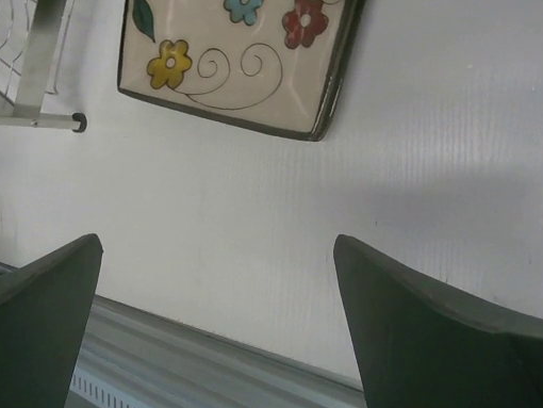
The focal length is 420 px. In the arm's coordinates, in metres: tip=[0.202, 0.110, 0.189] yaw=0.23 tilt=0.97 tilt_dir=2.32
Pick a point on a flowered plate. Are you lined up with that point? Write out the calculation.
Flowered plate: pixel (239, 17)
Spot straight below the gripper: (365, 200)
Error right in the picture: about -0.093 m
Error up in the picture: about 0.138 m
Picture right, in the arm's axes = (cos(yaw), sin(yaw)) = (cos(0.23), sin(0.23)) = (0.974, 0.228)
Picture up, in the arm's axes = (-sin(yaw), cos(yaw)) = (-0.228, 0.974)
Move = error right * picture right + error up * picture up = -0.093 * (0.974, 0.228) + 0.138 * (-0.228, 0.974) = (-0.122, 0.113) m
Target = tip + move = (0.202, 0.110) + (-0.122, 0.113) = (0.080, 0.223) m
Distance to move = sqrt((-0.122)^2 + 0.113^2) = 0.166 m
Lined up (within 0.02 m)? 0.166 >= 0.02, so no
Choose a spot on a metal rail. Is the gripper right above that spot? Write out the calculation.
Metal rail: pixel (228, 369)
Spot straight below the gripper: (365, 200)
Error right in the picture: about -0.121 m
Error up in the picture: about -0.164 m
Picture right, in the arm's axes = (cos(yaw), sin(yaw)) = (cos(0.23), sin(0.23)) = (0.974, 0.228)
Picture up, in the arm's axes = (-sin(yaw), cos(yaw)) = (-0.228, 0.974)
Move = error right * picture right + error up * picture up = -0.121 * (0.974, 0.228) + (-0.164) * (-0.228, 0.974) = (-0.080, -0.187) m
Target = tip + move = (0.202, 0.110) + (-0.080, -0.187) = (0.122, -0.077) m
Distance to move = sqrt((-0.080)^2 + (-0.187)^2) = 0.203 m
Lined up (within 0.02 m)? 0.203 >= 0.02, so no
